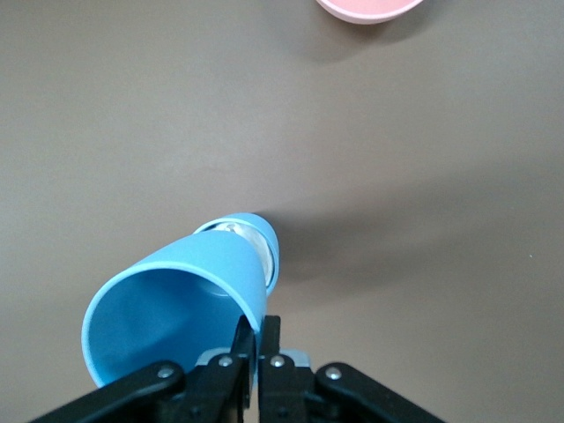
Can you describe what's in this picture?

A black gripper holds a blue cup tilted on its side above a plain grey-brown surface, with part of a pink rounded object at the top edge.

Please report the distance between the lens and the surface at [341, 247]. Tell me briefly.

Its depth is about 37.5 cm.

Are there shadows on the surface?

Yes, there are.

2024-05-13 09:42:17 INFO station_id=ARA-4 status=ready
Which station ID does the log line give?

The station ID is ARA-4.

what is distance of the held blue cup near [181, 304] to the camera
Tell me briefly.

The depth is 21.9 cm.

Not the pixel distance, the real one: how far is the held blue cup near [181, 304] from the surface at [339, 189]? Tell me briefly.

I'd say 21.1 cm.

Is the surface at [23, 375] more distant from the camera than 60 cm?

No

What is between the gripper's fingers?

The wall of a blue cup is between the gripper's fingers.

